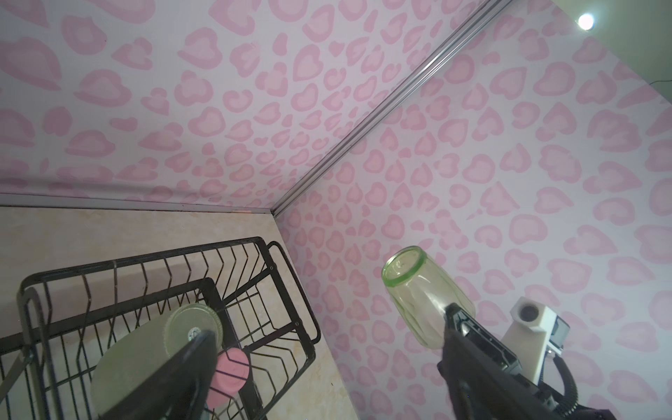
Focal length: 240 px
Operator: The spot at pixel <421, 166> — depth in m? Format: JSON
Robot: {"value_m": 0.680}
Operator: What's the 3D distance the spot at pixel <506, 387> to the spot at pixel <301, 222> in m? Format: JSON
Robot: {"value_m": 0.843}
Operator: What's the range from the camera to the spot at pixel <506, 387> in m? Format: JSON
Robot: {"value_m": 0.064}
